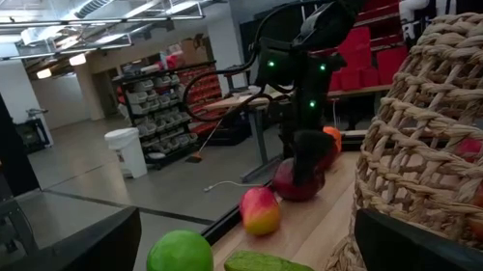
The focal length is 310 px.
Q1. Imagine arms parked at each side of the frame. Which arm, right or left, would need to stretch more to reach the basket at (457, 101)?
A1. Left.

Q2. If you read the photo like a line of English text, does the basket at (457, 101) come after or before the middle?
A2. After.

